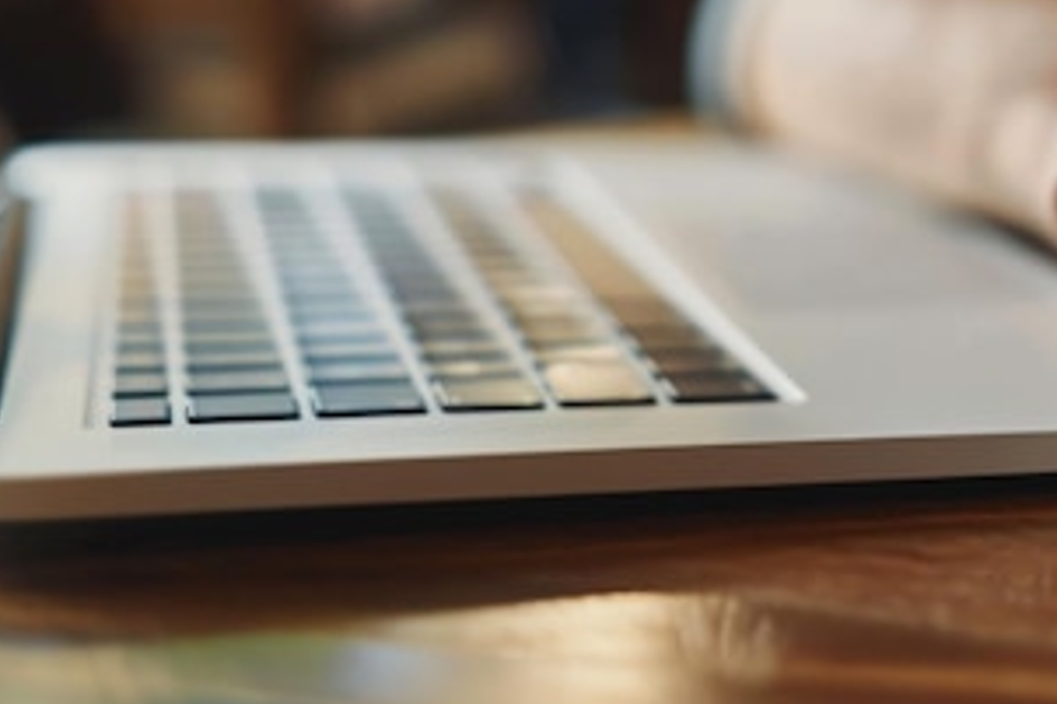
the laptop keyboard at x=393, y=313 distance from viewpoint ... 70.9 centimeters
